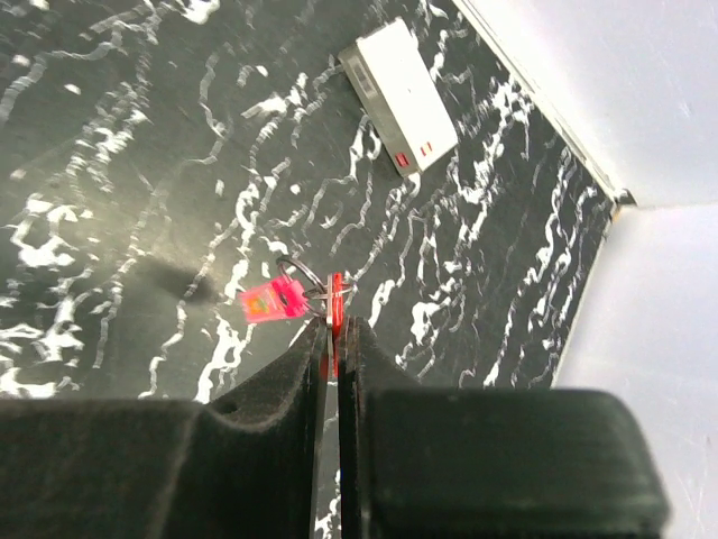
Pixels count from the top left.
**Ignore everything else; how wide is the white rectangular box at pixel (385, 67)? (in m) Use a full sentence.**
To fit around the white rectangular box at pixel (385, 67), the fingers should spread 0.060 m.

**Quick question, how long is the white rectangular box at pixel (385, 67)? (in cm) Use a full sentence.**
A ruler laid along the white rectangular box at pixel (385, 67) would read about 11.2 cm.

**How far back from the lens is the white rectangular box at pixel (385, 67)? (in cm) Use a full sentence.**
From where the picture was taken, the white rectangular box at pixel (385, 67) is about 35.0 cm away.

